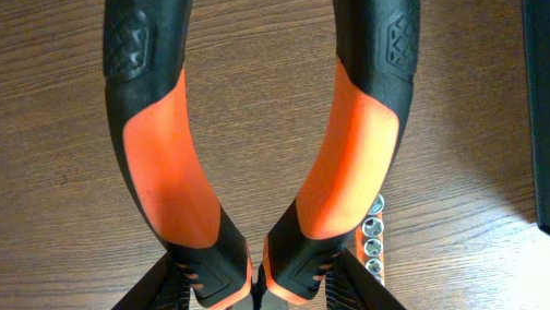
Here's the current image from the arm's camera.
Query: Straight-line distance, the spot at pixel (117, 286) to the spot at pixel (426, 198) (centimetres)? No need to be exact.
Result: 24 cm
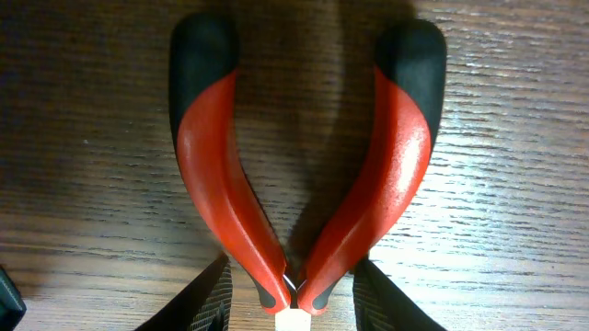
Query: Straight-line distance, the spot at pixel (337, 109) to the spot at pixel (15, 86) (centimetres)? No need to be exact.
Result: 7 cm
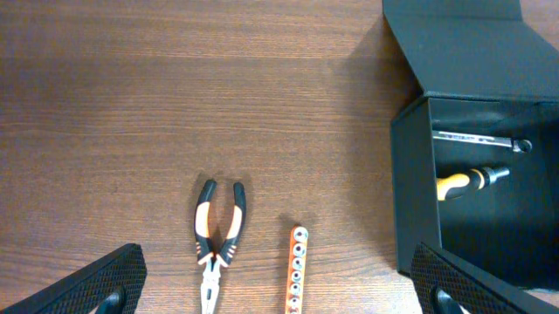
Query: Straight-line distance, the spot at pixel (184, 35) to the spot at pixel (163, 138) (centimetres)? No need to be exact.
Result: 15 cm
